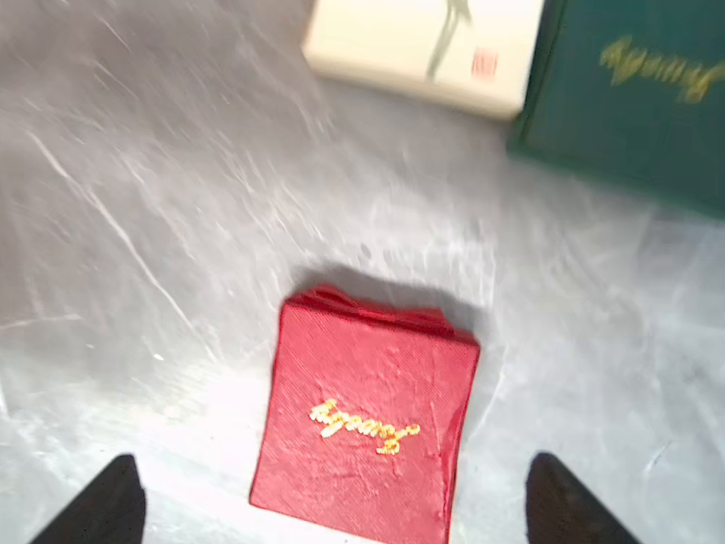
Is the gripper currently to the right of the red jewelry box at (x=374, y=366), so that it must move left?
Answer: nope
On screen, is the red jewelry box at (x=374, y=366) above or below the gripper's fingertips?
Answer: above
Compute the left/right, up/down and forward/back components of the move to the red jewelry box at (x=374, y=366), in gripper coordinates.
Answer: right 0.016 m, then down 0.060 m, then forward 0.092 m
